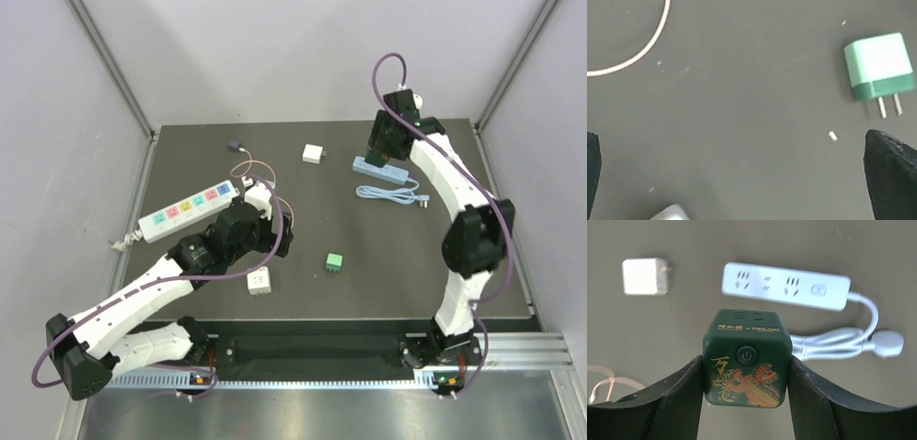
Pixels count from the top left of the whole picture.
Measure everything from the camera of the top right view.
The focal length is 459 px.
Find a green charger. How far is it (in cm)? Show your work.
Location: (880, 66)
Edges: (849, 83), (912, 70)
Size in pixels = sqrt((912 - 849)^2 + (83 - 70)^2) = 64 px
Actual size: about 4.6 cm
Distance from the camera = focal length * actual size / size in pixels = 459 * 4.6 / 64 = 33.0 cm
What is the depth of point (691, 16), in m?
0.350
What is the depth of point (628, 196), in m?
0.329
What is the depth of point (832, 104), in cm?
35.5
